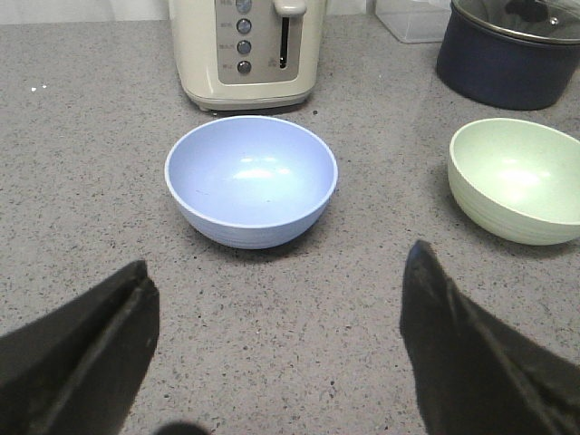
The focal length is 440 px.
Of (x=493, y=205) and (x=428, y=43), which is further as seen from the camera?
(x=428, y=43)

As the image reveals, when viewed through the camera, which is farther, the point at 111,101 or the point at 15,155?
the point at 111,101

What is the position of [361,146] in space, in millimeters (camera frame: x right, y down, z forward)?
(74, -53, 465)

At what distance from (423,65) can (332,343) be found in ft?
1.44

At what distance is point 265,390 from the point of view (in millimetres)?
276

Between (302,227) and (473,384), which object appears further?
(302,227)

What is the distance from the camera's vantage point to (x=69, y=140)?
0.44m

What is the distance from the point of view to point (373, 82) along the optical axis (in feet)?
1.84

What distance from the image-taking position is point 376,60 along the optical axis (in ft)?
2.00

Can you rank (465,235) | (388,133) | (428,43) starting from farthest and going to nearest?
(428,43) → (388,133) → (465,235)

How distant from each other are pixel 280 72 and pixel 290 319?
258 mm

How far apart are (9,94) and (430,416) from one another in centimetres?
54.6

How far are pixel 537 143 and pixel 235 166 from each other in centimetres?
27.8

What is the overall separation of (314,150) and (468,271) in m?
0.16

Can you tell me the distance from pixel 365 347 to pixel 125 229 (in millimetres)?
209

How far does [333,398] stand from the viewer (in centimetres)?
27.5

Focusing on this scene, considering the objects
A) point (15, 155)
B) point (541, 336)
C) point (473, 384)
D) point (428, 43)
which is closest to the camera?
point (473, 384)

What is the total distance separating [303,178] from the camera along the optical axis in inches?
15.23

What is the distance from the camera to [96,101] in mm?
494

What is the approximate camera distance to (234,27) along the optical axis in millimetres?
413

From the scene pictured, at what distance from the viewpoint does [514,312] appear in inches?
12.94

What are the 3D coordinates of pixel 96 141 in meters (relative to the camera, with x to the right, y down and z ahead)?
(-0.192, -0.055, 0.442)

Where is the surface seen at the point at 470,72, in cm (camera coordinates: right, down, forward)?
(21.3, -14.8, 52.9)
